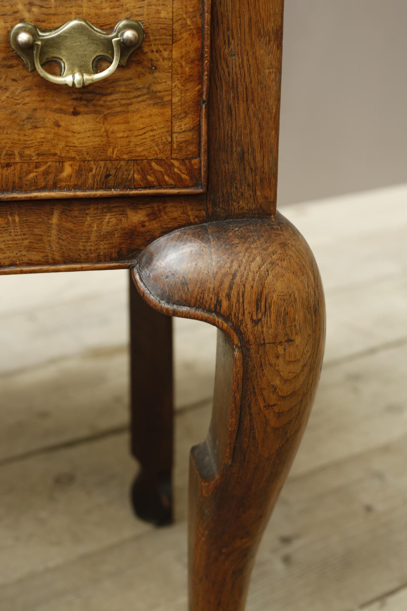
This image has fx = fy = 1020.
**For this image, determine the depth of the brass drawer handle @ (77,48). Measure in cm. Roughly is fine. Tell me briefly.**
Its depth is about 70 cm.

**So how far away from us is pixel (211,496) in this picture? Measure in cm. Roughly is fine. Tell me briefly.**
Depth: 83 cm.

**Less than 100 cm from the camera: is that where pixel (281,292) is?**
yes

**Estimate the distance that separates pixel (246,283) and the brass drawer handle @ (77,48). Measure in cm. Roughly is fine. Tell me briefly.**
Somewhere around 21 cm.

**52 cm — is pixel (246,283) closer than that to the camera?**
no

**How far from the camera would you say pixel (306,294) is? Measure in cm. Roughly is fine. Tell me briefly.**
Close to 77 cm.

